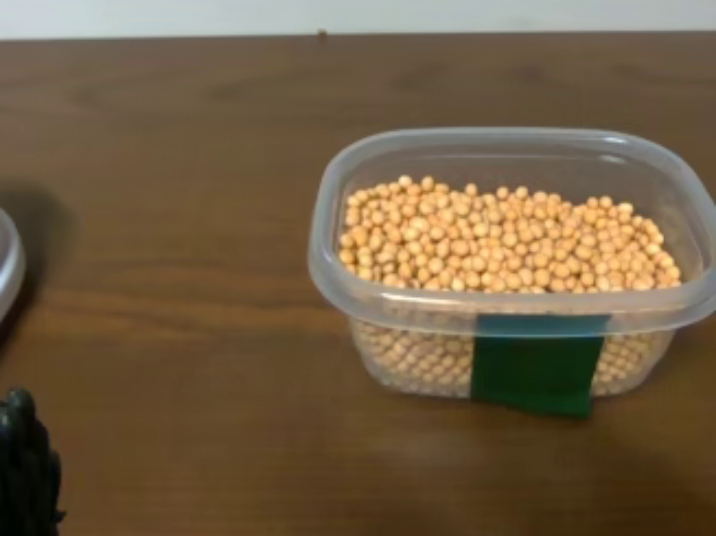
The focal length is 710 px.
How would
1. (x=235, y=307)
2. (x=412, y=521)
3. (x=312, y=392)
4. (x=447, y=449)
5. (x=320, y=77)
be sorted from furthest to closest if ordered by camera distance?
(x=320, y=77), (x=235, y=307), (x=312, y=392), (x=447, y=449), (x=412, y=521)

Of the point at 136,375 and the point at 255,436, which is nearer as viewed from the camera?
the point at 255,436

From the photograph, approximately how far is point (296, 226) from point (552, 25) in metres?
0.322

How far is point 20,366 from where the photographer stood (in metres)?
0.335

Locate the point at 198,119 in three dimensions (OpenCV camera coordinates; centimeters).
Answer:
(-11.2, -10.5, 50.1)

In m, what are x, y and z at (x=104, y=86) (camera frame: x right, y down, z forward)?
(-0.195, -0.141, 0.550)

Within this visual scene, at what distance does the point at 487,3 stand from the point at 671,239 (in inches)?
13.57

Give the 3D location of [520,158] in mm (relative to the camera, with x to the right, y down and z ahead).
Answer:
(76, -51, 324)

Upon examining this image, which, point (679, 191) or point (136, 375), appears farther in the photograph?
point (136, 375)

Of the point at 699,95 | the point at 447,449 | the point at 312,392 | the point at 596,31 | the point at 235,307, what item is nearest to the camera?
the point at 447,449

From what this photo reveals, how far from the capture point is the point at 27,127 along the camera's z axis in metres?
0.508

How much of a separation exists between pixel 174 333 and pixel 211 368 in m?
0.032

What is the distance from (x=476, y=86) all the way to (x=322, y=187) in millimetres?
255

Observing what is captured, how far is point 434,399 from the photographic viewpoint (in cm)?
30.4

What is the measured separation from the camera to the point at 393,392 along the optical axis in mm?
309

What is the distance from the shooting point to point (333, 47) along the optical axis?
22.77 inches

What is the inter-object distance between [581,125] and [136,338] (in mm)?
308

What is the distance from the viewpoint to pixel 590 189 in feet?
1.068

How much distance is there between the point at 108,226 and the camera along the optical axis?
41.3 centimetres

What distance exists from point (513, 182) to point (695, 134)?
0.191 metres

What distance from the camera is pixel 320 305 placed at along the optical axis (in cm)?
35.2

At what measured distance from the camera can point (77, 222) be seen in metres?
0.418
